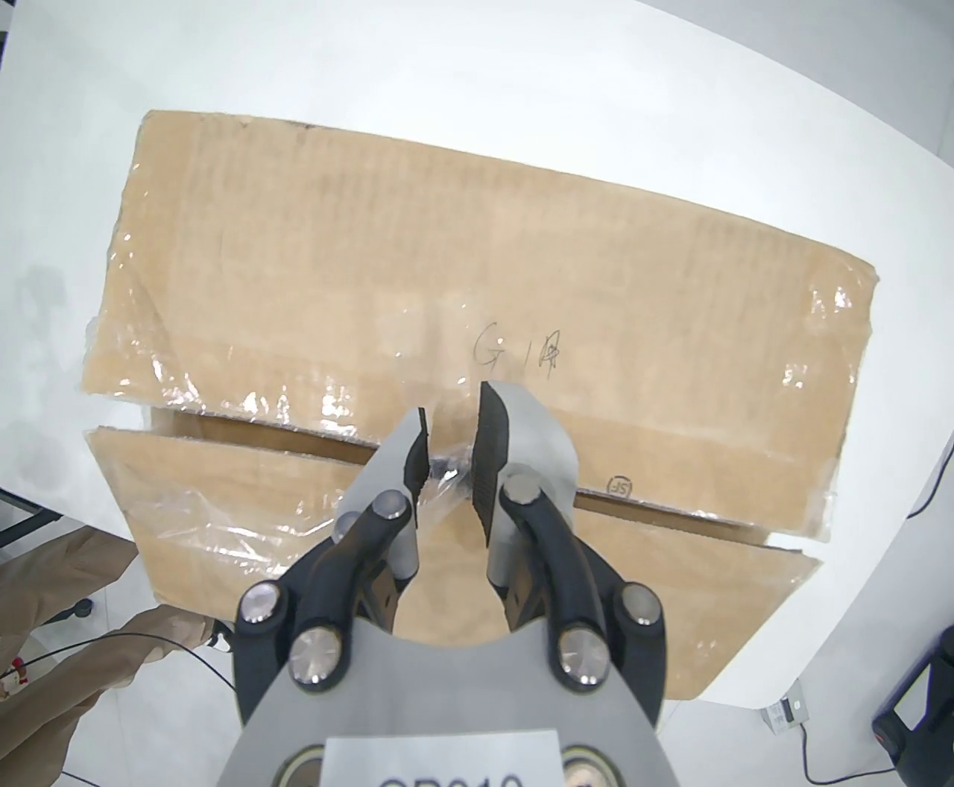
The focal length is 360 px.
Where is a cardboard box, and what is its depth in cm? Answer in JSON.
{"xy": [293, 274], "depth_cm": 14.1}
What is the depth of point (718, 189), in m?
0.278
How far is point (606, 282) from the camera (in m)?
0.139
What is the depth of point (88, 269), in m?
0.307
